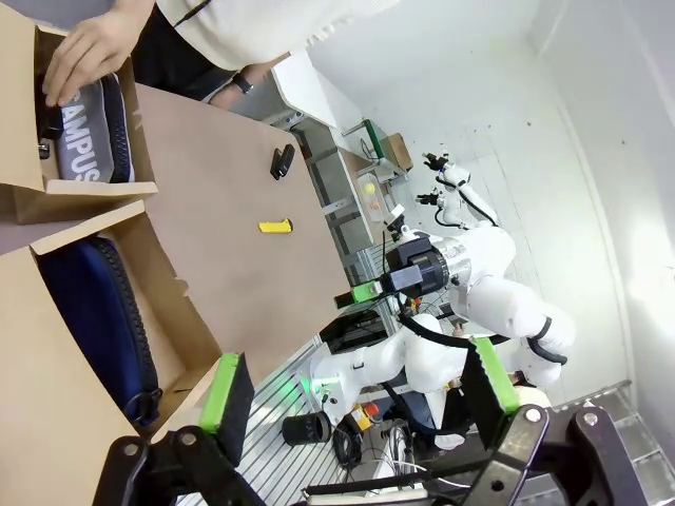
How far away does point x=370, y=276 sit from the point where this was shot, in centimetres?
Looks like 196.5 cm.
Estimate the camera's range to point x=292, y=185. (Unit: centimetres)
107.1 cm, roughly.
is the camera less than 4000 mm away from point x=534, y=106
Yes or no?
Yes.
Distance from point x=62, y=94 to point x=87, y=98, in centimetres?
7.1 cm
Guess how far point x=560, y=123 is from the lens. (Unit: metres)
2.812 m or so.
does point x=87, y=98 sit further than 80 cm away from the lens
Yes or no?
No.
